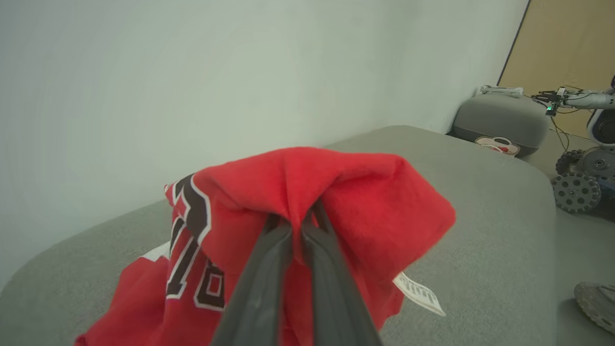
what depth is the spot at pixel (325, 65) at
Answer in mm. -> 565
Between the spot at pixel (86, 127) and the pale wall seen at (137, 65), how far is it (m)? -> 0.106
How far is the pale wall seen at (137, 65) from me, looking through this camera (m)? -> 0.328
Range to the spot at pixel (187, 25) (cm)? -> 34.5
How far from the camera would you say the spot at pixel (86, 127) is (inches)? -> 12.6
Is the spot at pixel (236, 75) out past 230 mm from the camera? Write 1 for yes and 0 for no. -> 1
